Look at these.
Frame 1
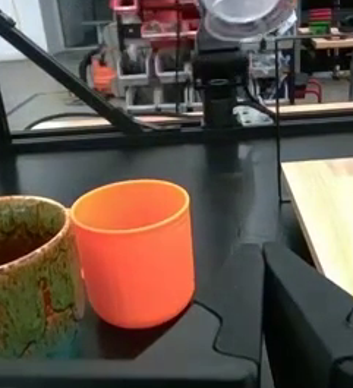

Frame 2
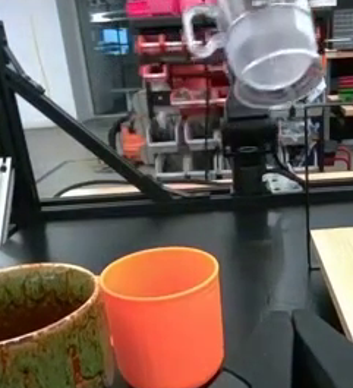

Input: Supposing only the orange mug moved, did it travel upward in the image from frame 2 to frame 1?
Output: Yes.
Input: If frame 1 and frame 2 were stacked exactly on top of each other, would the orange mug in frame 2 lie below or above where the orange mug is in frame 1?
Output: Below.
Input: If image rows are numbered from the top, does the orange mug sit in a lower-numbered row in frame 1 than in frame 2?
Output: Yes.
